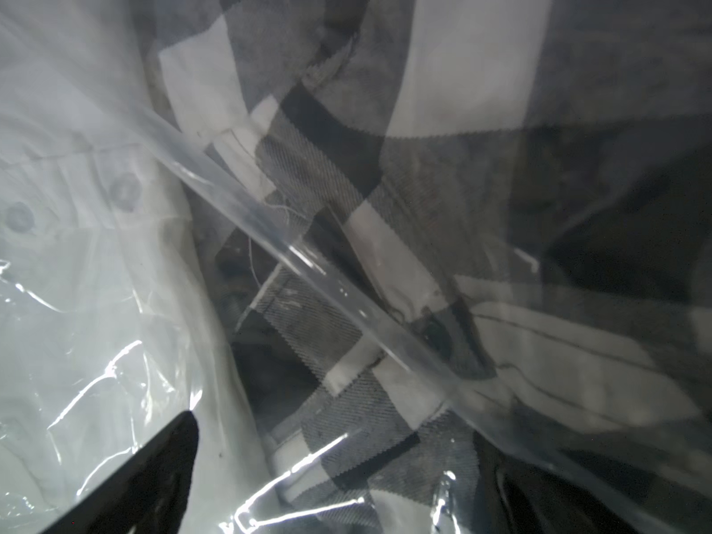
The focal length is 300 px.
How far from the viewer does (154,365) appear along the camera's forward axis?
13.1 centimetres

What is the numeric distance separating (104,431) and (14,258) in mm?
87

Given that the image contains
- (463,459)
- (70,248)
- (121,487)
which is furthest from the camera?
(70,248)

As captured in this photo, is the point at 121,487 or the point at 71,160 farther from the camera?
the point at 71,160

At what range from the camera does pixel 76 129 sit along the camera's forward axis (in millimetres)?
117

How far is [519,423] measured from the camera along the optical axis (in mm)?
108

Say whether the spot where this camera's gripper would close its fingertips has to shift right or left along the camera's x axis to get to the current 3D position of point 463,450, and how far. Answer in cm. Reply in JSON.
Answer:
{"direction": "right", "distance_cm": 4.1}

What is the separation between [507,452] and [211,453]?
11.5 centimetres

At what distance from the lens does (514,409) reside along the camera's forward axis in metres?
0.11

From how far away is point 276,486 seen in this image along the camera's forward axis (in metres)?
0.13

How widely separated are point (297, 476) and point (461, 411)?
7.3 cm

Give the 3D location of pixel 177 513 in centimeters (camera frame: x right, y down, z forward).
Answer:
(-5.0, 6.5, 8.2)

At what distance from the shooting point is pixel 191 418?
9.0 centimetres

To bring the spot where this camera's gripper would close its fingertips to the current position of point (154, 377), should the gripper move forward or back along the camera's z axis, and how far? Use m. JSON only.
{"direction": "forward", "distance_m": 0.037}

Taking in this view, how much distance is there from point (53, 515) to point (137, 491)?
0.555 ft

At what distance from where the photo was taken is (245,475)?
0.13 m

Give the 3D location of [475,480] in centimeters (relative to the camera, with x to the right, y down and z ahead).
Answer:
(3.9, 6.5, 10.1)

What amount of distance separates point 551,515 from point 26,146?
0.695ft

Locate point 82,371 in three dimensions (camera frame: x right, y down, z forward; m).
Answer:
(-0.133, 0.047, 0.137)

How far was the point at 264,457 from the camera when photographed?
13.1 cm

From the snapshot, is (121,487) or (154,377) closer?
(121,487)

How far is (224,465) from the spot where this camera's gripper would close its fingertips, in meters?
0.07

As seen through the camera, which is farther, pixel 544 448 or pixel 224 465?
pixel 224 465

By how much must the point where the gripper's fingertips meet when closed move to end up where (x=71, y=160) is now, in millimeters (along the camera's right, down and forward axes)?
(-113, -91, 22)

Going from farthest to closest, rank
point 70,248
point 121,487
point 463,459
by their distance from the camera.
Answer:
point 70,248 > point 463,459 > point 121,487

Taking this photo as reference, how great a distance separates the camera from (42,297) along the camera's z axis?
0.431 ft
